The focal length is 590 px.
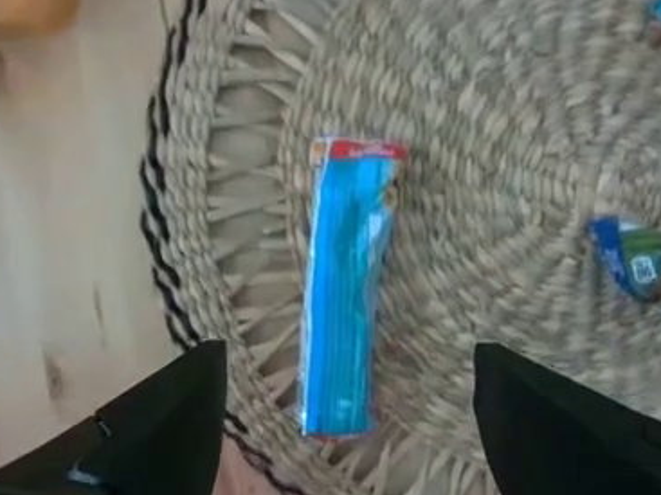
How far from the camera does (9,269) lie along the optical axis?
0.260 meters

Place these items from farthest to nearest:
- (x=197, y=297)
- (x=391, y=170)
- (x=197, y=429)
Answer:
(x=197, y=297) > (x=391, y=170) > (x=197, y=429)

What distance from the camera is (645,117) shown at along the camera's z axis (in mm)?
246

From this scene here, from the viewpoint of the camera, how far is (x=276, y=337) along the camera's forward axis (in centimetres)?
25.1

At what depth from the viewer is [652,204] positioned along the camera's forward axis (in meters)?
0.247

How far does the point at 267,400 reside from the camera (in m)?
0.252

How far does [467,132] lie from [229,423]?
16.2 centimetres

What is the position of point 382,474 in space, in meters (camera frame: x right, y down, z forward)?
(0.022, 0.098, 0.251)

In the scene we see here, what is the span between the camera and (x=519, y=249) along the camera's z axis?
0.248 m

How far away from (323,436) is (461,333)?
0.242 feet

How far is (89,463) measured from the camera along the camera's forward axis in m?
0.060

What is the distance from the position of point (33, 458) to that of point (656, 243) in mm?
232

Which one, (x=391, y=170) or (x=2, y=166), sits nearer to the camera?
(x=391, y=170)

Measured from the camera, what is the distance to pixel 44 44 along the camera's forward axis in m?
0.256

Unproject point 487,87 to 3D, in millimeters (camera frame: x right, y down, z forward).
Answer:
(64, -66, 247)

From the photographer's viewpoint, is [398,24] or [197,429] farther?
[398,24]

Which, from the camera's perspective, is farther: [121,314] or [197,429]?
[121,314]

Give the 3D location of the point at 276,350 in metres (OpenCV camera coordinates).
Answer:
(-0.024, 0.045, 0.251)

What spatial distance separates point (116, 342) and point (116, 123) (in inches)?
3.90

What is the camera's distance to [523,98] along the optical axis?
247mm

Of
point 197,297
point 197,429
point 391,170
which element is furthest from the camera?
point 197,297

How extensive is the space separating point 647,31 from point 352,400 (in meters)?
0.191

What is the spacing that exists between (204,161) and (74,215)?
65 mm
